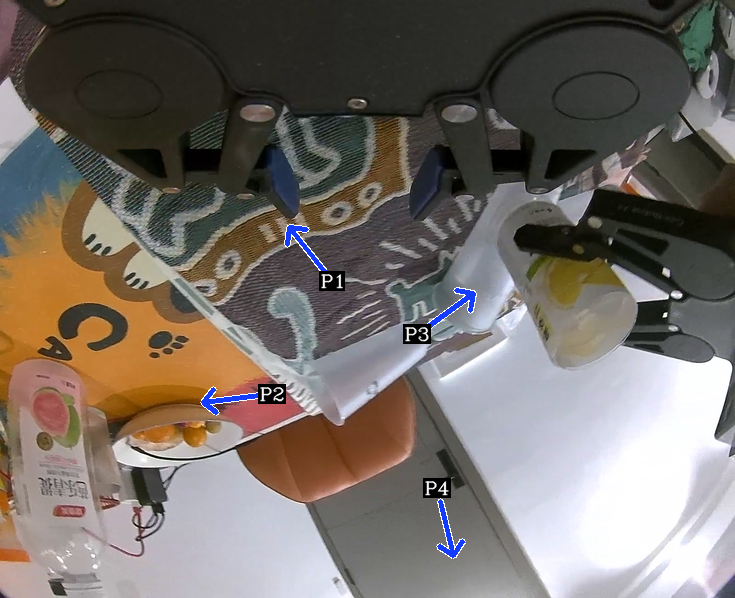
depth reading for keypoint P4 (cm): 130.5
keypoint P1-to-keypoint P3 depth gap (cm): 11.0
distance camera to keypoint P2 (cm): 40.9
